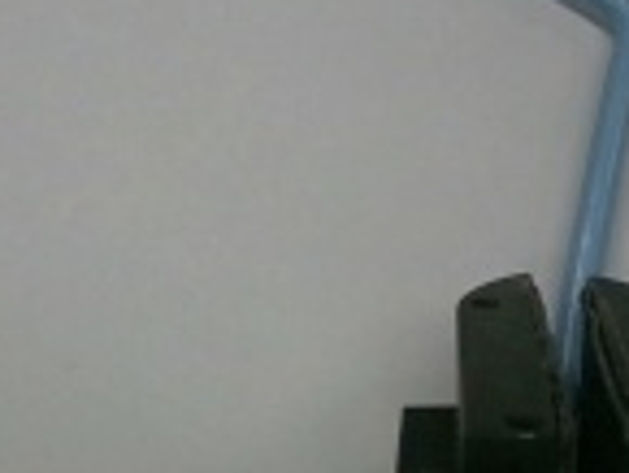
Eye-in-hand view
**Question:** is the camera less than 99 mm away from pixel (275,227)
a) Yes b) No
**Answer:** b) No

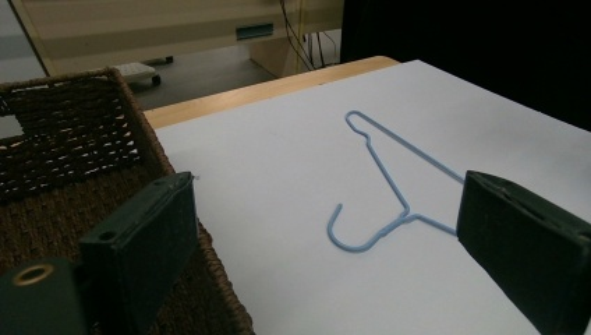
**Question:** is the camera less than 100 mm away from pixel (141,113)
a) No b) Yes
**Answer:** a) No

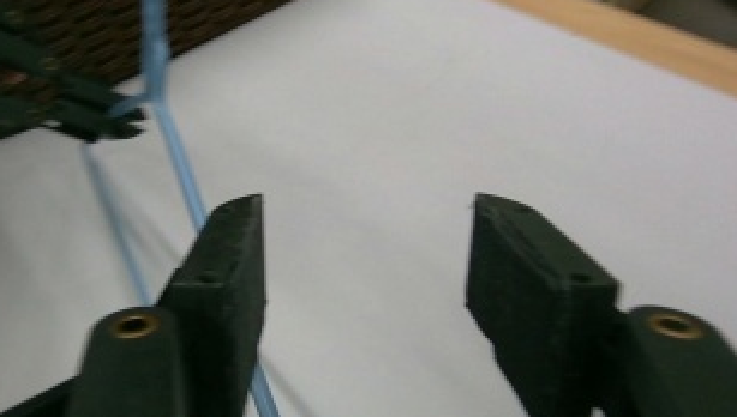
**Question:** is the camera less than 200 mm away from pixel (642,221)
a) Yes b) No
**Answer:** b) No

